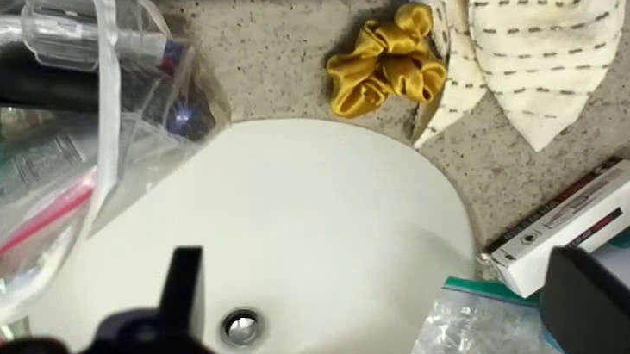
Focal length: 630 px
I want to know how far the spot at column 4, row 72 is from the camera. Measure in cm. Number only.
39.2
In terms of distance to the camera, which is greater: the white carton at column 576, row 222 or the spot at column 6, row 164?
white carton at column 576, row 222
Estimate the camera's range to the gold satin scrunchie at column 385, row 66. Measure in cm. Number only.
50.9
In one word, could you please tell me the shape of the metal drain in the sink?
Round
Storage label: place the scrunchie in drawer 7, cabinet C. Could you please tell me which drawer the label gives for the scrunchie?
Drawer 7
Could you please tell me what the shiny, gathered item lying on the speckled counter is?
It is a satin hair scrunchie.
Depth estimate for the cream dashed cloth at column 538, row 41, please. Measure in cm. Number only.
50.9
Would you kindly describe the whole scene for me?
The photo looks down on a white sink set in a speckled grey counter, with dark gripper parts at the bottom edge. Around the sink are clear plastic bags, a gold scrunchie, cream fabric with dark dashes, and a small white box. The bag on the left holds several items, while the sink's drain is visible near the bottom.
